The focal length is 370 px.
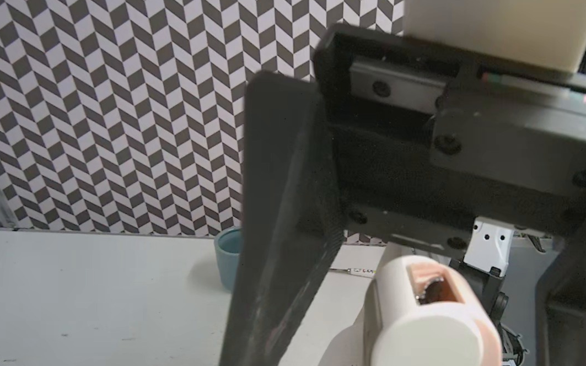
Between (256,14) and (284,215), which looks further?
(256,14)

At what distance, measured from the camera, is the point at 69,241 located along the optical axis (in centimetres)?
72.9

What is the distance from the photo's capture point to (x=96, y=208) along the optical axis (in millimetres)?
811

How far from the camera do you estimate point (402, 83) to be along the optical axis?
114 mm

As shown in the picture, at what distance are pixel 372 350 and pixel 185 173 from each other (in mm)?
713

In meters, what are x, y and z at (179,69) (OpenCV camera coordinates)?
(-0.161, -0.155, 0.675)

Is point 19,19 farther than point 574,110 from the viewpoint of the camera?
Yes

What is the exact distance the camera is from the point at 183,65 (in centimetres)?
67.0

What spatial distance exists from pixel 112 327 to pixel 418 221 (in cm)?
53.6

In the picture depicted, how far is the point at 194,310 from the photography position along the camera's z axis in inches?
22.41

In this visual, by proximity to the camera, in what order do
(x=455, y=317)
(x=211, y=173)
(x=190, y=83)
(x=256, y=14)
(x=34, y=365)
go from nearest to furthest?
(x=455, y=317) < (x=34, y=365) < (x=256, y=14) < (x=190, y=83) < (x=211, y=173)

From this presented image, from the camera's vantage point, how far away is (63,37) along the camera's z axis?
677mm

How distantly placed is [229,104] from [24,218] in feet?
1.464

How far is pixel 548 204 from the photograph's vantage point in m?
0.105

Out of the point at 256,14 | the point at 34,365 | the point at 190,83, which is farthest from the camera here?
the point at 190,83

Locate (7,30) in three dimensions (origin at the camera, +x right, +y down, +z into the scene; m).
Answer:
(-0.377, -0.185, 0.683)

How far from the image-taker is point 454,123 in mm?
96

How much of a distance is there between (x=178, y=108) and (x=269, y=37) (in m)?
0.192

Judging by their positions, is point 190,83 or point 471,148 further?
point 190,83

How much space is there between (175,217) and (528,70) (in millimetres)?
766

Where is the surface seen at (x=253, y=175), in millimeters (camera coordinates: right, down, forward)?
(-9, -1, 105)

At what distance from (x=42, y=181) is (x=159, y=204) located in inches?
7.16

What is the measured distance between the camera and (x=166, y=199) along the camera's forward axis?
790 millimetres
